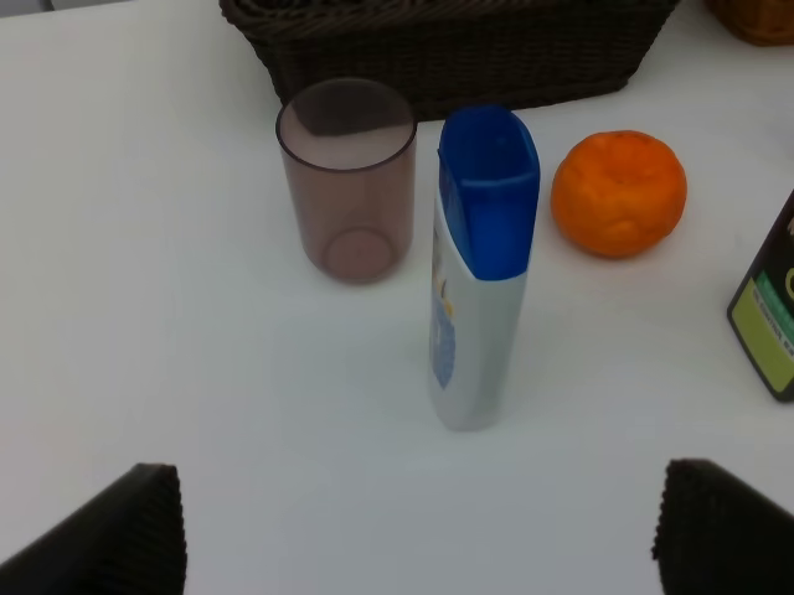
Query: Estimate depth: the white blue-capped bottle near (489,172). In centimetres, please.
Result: 25.6
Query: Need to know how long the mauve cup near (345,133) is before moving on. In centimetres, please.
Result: 11.0
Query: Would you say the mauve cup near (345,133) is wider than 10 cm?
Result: No
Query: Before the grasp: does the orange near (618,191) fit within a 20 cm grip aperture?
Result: Yes
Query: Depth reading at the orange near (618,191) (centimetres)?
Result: 40.9
